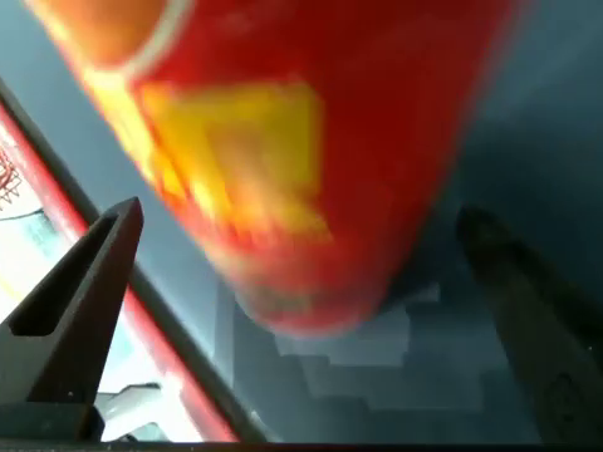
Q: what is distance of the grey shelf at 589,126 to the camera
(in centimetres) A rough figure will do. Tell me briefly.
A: The grey shelf at 589,126 has a depth from the camera of 19 centimetres.
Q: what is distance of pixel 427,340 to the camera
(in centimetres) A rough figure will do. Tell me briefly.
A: Pixel 427,340 has a depth from the camera of 16 centimetres.
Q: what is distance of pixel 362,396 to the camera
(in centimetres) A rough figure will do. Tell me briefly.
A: Pixel 362,396 has a depth from the camera of 15 centimetres.
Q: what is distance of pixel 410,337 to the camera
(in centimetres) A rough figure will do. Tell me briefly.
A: Pixel 410,337 has a depth from the camera of 16 centimetres.
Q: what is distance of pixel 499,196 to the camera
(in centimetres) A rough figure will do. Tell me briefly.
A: Pixel 499,196 has a depth from the camera of 18 centimetres.
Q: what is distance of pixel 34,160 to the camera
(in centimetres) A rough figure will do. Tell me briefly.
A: Pixel 34,160 has a depth from the camera of 22 centimetres.
